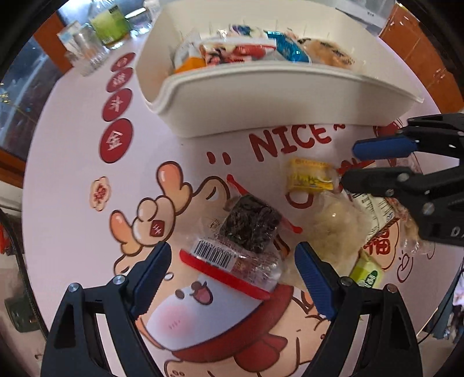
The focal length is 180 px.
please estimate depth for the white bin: The camera's distance to the white bin comes out to 132 mm.
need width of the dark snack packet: To fit around the dark snack packet, the fingers should spread 40 mm.
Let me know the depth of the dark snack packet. Along the camera's viewing axis, the dark snack packet is 135 mm out.
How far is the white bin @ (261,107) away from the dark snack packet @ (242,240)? As the crow flies, the white bin to the dark snack packet is 109 mm.
